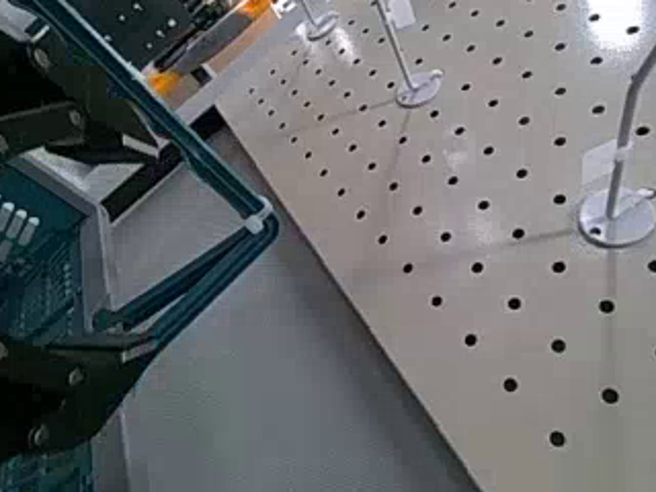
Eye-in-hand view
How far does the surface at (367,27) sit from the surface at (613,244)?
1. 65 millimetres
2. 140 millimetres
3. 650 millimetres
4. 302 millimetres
4.
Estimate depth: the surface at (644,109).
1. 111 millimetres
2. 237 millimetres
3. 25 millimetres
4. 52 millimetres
2.
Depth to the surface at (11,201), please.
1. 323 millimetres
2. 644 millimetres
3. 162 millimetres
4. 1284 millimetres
1.
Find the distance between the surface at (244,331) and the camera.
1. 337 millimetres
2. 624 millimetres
1.
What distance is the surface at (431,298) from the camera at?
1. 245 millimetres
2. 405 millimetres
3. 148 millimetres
1.
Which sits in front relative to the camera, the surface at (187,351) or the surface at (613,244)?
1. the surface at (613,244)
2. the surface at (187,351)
1.
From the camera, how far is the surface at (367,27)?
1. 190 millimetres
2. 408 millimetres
2.
